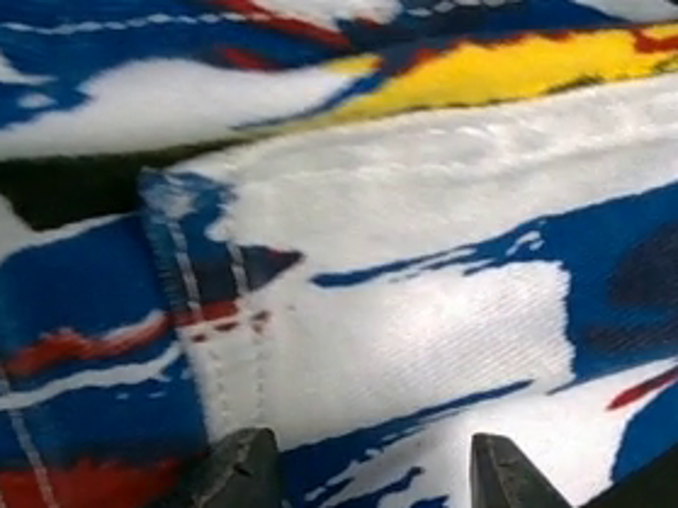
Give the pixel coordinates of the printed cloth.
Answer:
[445,195]

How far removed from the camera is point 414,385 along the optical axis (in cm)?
14.1

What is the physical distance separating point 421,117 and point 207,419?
0.049 m

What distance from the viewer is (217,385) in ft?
0.429

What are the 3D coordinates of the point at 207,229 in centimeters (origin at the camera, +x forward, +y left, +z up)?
(12.0, 1.5, 0.3)

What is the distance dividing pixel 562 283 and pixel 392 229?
0.029 metres

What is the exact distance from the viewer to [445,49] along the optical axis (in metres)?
0.122

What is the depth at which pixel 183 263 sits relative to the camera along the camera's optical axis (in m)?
0.121

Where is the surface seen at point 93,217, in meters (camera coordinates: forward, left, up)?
(0.117, 0.028, 0.004)

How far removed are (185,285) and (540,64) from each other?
0.172ft

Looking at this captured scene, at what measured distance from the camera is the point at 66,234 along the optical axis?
0.116 metres

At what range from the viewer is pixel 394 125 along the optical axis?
0.404 feet

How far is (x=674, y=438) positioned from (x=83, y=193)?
106 millimetres

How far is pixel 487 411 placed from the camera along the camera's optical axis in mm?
148

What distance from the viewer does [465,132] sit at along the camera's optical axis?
0.126 metres
